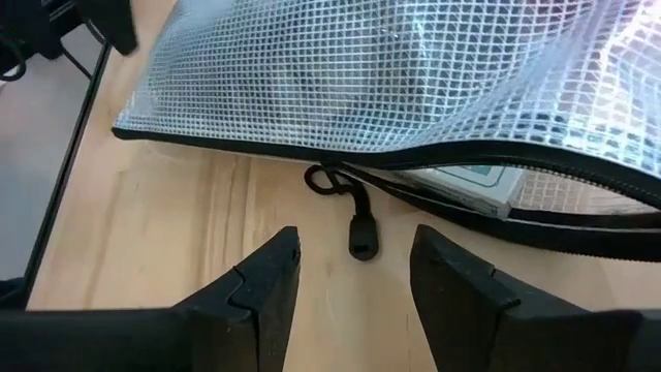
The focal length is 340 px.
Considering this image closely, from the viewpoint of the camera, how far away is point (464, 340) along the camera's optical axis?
0.228ft

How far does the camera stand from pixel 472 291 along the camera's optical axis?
6.6 cm

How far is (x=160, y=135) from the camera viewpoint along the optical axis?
0.191 metres

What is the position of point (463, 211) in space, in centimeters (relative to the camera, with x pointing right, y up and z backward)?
(5.3, -1.0, -13.1)

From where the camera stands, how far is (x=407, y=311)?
0.131 meters

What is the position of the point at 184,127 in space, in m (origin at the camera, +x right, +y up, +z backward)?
(-0.077, 0.032, -0.180)

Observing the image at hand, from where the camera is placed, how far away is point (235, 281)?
0.220ft

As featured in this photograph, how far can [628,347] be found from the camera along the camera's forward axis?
0.036 m

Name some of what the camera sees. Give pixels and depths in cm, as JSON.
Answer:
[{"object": "pouch", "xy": [414, 84], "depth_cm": 11.7}]

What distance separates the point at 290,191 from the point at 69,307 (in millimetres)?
175

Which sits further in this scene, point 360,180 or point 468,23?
point 360,180

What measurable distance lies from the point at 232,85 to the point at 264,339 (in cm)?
12.9

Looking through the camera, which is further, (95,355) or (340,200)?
(340,200)

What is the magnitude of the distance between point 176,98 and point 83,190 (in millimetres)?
155

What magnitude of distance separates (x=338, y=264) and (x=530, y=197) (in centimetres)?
8.1

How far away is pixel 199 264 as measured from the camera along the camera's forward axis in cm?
18.8

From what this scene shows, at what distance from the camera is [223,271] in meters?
0.180

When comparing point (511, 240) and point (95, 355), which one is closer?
point (95, 355)
